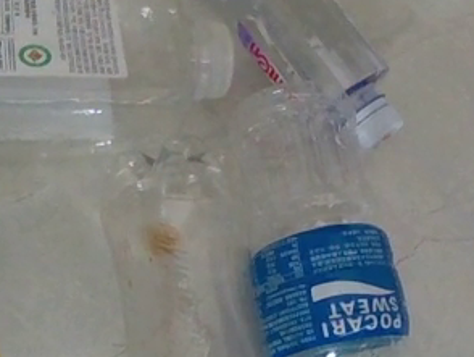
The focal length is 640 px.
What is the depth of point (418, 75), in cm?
42.1
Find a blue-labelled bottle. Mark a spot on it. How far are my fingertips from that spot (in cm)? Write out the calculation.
Where the fingertips would meet: at (313, 350), depth ≈ 9.3 cm
Blue-labelled bottle: at (326, 281), depth ≈ 24.9 cm
Forward = object depth − fingertip depth = 24.9 − 9.3 = 15.6 cm
Right of the fingertips ≈ 0.6 cm
Down from the fingertips ≈ 3.2 cm
Distance = √(forward² + right² + down²) = √(15.6² + 0.6² + 3.2²) = 15.9 cm
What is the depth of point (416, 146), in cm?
38.9
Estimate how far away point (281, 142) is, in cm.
34.6
